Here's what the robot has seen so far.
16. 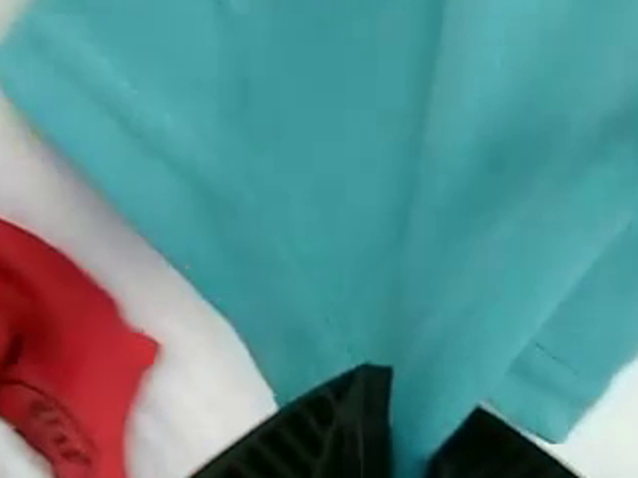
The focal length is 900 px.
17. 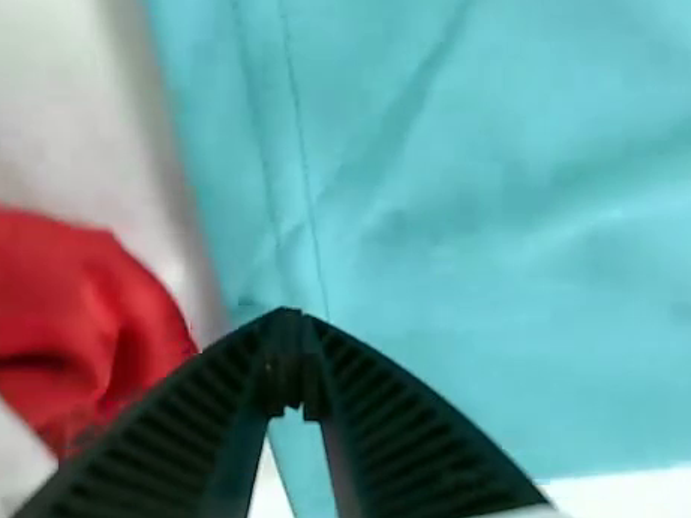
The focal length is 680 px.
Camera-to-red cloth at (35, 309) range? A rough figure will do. ~123 millimeters
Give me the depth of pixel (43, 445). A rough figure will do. ~136 millimeters
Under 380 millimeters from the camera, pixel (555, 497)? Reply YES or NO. YES
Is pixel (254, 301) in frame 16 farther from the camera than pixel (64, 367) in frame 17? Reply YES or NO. YES
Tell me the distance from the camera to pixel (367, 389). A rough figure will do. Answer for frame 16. ~126 millimeters
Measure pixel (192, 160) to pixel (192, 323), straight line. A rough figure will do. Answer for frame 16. ~40 millimeters
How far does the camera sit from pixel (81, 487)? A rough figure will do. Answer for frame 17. ~85 millimeters
